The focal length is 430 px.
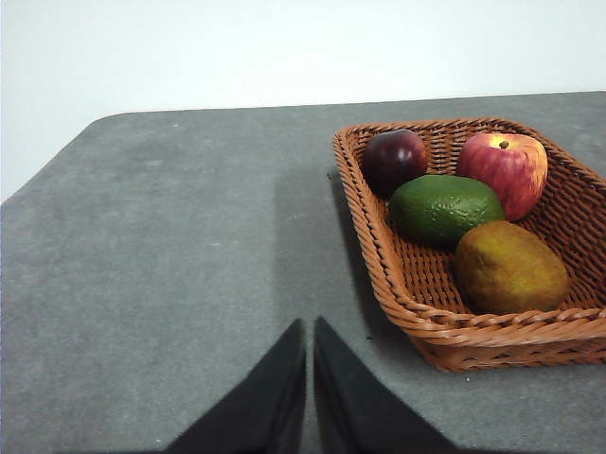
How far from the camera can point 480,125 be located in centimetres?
43.7

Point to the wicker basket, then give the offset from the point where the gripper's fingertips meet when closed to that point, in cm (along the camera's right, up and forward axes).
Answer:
[445, 312], offset (6.5, -1.2, 8.7)

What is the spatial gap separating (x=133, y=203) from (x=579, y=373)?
15.50 inches

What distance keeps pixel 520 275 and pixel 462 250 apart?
4.5 centimetres

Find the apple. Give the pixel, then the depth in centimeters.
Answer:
(504, 169), 33.2 centimeters

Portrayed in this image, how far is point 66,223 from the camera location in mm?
401

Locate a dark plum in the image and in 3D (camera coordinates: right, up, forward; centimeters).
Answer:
(394, 160), at (7.4, 5.9, 37.6)

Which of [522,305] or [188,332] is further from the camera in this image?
[188,332]

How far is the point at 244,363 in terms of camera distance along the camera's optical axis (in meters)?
0.26

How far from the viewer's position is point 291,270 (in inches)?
13.27

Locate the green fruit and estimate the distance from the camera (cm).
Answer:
(445,207), 31.0 cm

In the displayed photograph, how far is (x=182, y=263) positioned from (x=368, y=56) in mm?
475

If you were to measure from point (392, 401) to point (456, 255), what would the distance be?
23.2 cm

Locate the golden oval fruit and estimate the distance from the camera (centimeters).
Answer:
(509, 267), 25.5 centimeters

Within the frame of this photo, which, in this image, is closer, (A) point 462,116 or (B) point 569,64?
(A) point 462,116

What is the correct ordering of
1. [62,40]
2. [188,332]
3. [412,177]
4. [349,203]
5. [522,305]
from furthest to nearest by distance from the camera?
1. [62,40]
2. [412,177]
3. [349,203]
4. [188,332]
5. [522,305]

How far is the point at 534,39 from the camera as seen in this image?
26.51 inches

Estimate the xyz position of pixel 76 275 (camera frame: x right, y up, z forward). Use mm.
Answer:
(-182, -38, 336)

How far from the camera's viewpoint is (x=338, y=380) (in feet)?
0.28

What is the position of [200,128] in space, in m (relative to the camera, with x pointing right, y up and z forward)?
(-0.160, 0.145, 0.626)

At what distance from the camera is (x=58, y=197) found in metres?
0.45

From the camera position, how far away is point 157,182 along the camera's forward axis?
0.47m
